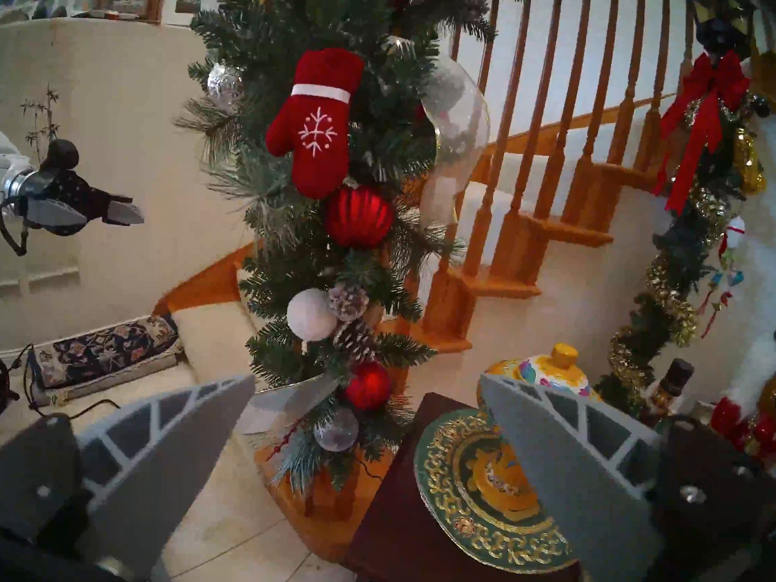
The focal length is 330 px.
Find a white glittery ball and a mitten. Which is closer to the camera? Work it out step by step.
White glittery ball: pixel (312, 319), depth ≈ 40.7 cm
Mitten: pixel (309, 126), depth ≈ 26.4 cm
Depths: 26.4 < 40.7
Answer: mitten
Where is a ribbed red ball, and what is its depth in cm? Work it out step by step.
Location: (360, 215)
Opposite edges: (325, 214), (393, 218)
Span in pixels = √((393 − 325)² + (218 − 214)²) = 68 px
Physical span ≈ 7.4 cm
Distance from the camera = focal length × physical span / span in pixels = 330 × 7.4 / 68 = 35.9 cm
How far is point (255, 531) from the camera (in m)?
0.901
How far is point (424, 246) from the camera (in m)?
0.418
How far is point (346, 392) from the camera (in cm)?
49.4
